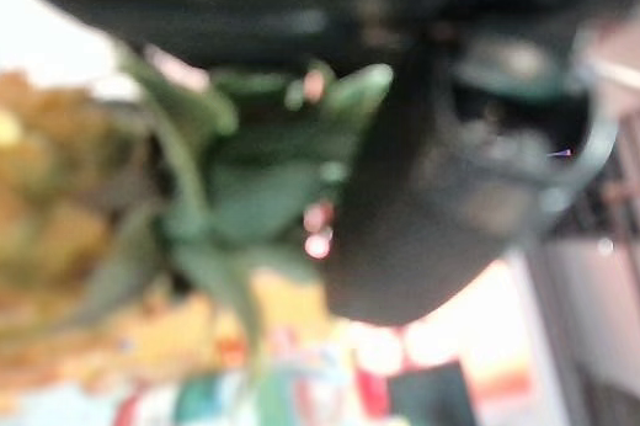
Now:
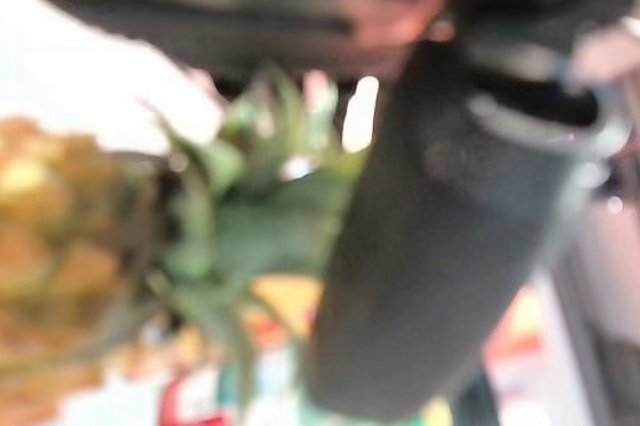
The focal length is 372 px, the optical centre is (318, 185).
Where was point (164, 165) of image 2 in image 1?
moved
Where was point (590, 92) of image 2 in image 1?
on the gripper
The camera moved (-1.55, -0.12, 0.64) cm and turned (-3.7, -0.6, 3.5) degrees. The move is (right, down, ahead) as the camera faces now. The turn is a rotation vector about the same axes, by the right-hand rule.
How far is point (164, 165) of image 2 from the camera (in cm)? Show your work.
Same point in image 1: it moved, so can't triangulate
Depth ~ 9.4 cm
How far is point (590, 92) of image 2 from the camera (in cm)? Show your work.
Same point in image 1: it moves with the camera, so can't triangulate
Depth ~ 5.7 cm
